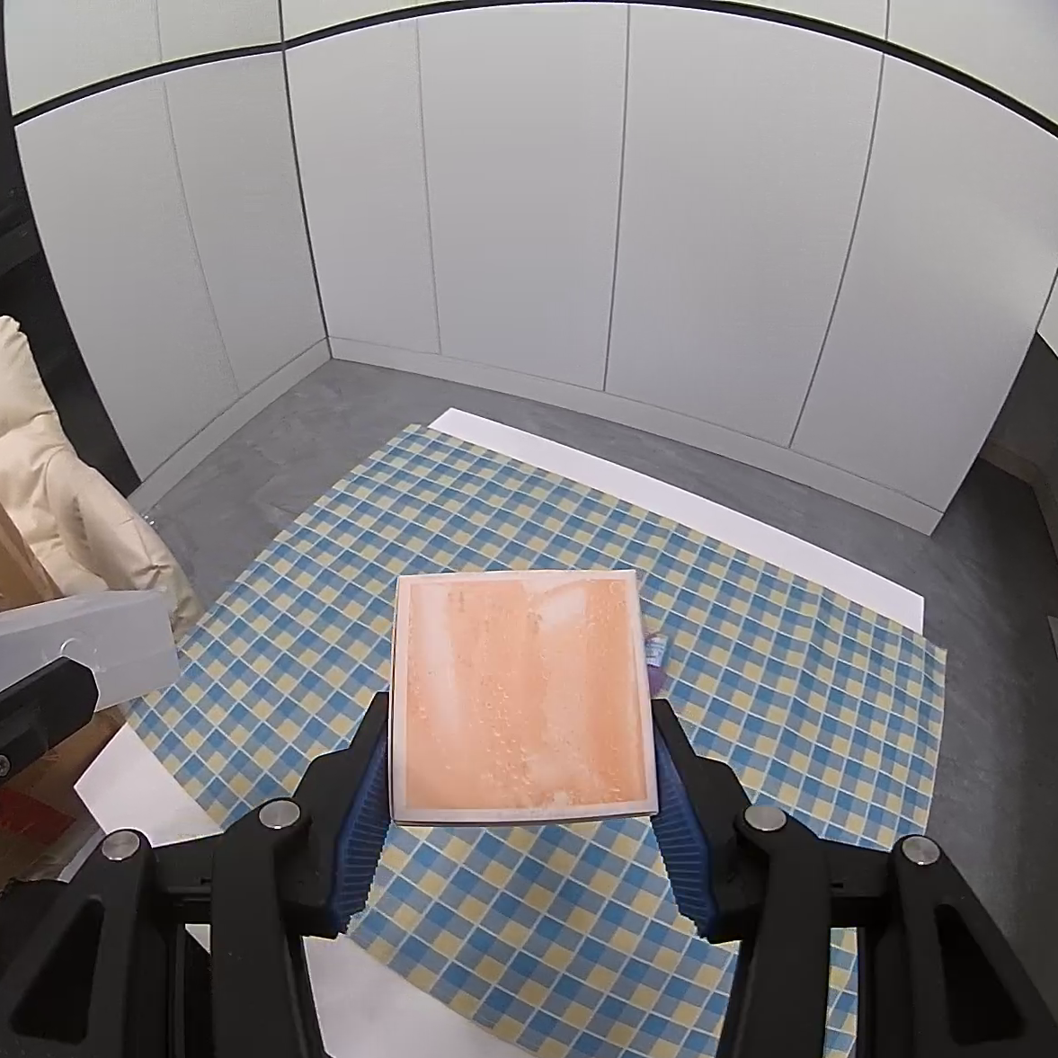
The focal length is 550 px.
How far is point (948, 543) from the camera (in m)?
1.095
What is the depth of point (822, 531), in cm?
111.7
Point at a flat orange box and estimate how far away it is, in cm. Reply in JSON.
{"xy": [520, 702], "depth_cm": 10.1}
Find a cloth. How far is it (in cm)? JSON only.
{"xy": [783, 684], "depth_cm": 37.8}
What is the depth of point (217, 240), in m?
1.042
